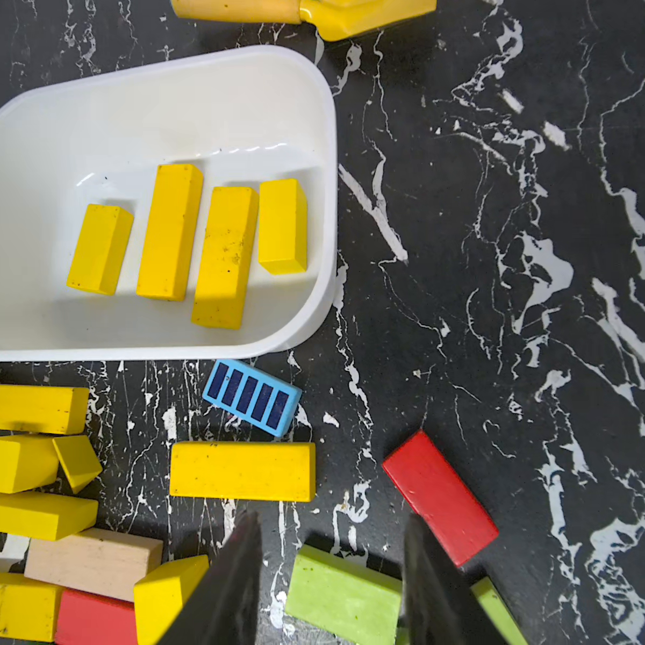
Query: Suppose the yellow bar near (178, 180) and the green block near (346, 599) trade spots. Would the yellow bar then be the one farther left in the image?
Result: no
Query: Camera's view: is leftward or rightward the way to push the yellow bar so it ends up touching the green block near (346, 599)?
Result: rightward
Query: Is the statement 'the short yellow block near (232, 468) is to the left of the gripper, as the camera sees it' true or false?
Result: true
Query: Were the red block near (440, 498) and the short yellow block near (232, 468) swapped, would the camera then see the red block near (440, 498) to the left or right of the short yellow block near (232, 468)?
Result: left
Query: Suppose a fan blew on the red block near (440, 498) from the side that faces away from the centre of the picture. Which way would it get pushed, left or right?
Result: left
